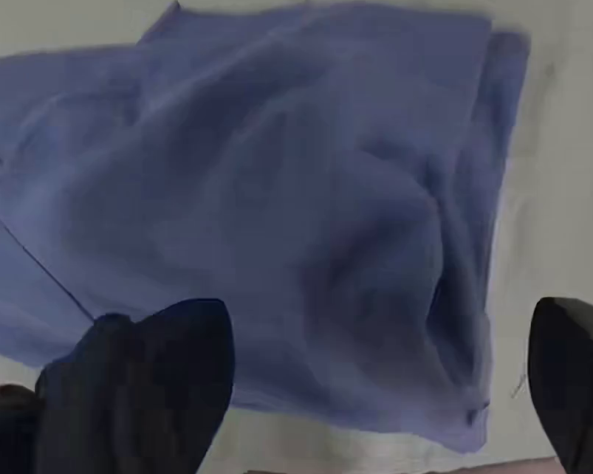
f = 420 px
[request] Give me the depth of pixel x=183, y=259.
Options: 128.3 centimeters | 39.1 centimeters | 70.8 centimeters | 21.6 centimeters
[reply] 21.6 centimeters
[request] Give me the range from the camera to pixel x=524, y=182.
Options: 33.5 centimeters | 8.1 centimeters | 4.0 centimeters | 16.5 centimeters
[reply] 16.5 centimeters
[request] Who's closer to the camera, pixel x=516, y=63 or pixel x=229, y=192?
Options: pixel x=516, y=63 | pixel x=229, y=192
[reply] pixel x=516, y=63
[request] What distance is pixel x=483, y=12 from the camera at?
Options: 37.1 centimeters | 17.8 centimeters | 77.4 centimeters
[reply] 17.8 centimeters
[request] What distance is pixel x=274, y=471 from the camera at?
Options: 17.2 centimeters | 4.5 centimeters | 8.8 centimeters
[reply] 17.2 centimeters
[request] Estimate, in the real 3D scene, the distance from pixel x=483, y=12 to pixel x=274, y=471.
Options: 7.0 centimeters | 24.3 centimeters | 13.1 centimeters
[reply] 24.3 centimeters
